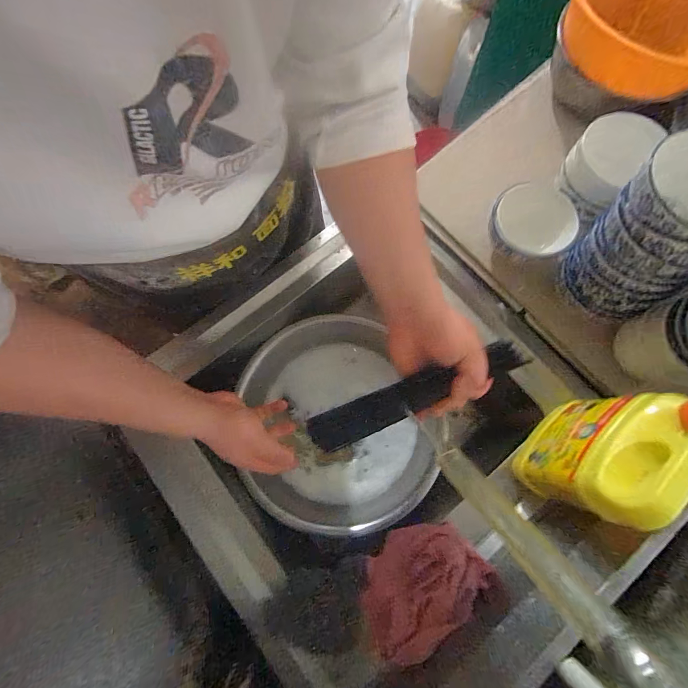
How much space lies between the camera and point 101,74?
6.61 inches

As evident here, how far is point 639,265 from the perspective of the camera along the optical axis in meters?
0.385

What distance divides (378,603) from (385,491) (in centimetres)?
20.7

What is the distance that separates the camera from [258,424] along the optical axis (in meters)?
0.421

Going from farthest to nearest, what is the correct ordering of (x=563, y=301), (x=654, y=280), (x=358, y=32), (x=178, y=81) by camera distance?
1. (x=563, y=301)
2. (x=654, y=280)
3. (x=358, y=32)
4. (x=178, y=81)

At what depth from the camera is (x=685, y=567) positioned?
37.7 centimetres

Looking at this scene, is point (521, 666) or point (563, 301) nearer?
point (521, 666)

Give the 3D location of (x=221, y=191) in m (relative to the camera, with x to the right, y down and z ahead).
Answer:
(-0.111, -0.137, 0.309)

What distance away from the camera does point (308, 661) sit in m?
0.438

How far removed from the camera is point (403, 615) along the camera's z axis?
45.8cm

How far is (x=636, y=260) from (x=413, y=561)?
0.478 meters

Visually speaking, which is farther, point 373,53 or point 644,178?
point 644,178

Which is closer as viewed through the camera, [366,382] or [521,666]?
[521,666]

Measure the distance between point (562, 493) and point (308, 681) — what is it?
1.267 ft

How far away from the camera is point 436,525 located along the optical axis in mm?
503

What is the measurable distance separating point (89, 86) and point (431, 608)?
600 mm

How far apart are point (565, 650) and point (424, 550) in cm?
18.4

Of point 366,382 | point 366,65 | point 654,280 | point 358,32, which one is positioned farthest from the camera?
point 366,382

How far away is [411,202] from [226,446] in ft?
1.104

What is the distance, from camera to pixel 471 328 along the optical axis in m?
0.336

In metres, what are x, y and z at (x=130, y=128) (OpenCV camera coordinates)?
(-0.123, -0.124, 0.197)

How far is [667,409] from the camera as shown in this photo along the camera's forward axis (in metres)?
0.362

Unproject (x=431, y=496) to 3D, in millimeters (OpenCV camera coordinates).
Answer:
(140, 244, 549)
